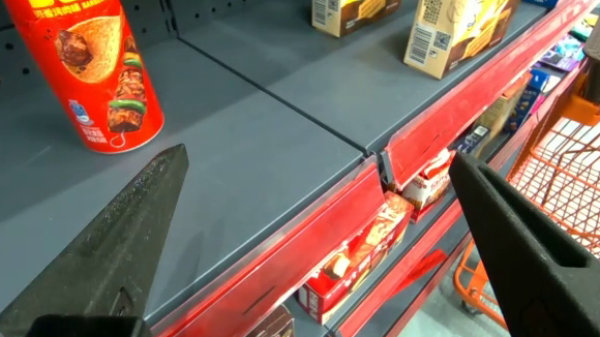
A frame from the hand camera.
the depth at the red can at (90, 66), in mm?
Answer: approximately 217 mm
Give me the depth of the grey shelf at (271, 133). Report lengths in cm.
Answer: approximately 27.5 cm
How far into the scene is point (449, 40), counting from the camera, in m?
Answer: approximately 0.310 m
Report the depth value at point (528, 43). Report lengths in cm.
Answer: approximately 39.5 cm
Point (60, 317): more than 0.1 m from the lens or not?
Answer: no
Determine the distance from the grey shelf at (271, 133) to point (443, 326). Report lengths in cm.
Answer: approximately 100.8 cm
